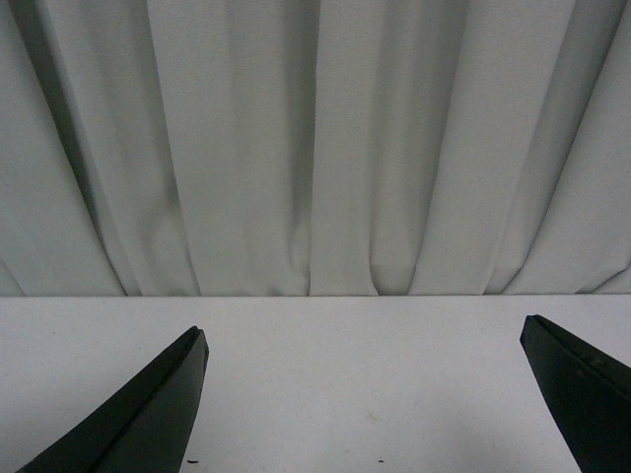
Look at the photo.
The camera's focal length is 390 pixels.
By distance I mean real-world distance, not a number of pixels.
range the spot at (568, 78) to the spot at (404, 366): 317 millimetres
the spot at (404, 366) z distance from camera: 419 millimetres
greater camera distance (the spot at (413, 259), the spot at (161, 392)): The spot at (413, 259)
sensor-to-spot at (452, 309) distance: 497 millimetres
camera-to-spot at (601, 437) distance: 74 millimetres
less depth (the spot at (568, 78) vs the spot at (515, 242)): The spot at (568, 78)
